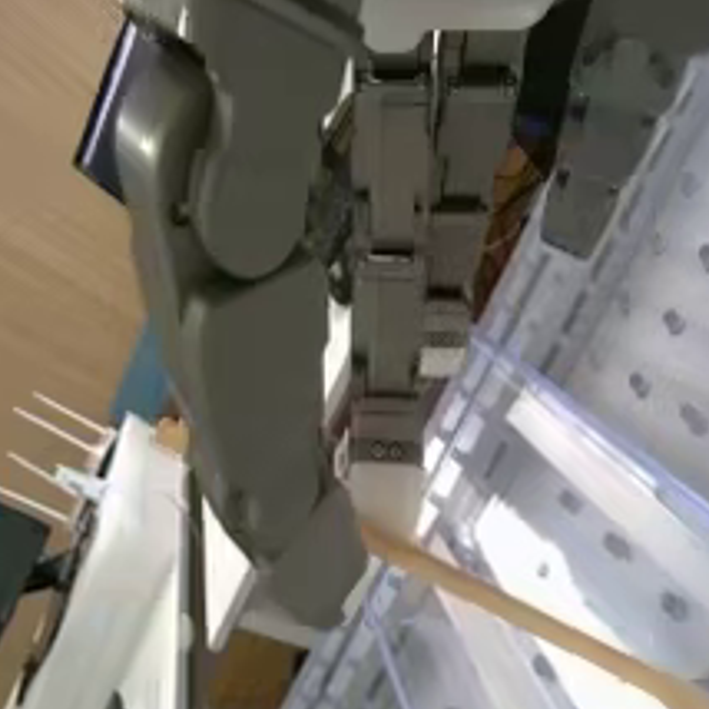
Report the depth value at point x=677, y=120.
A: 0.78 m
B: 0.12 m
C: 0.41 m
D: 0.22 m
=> D: 0.22 m
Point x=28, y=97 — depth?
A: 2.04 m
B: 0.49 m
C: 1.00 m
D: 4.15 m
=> A: 2.04 m
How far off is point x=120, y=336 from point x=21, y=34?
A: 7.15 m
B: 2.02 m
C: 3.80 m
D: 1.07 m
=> D: 1.07 m
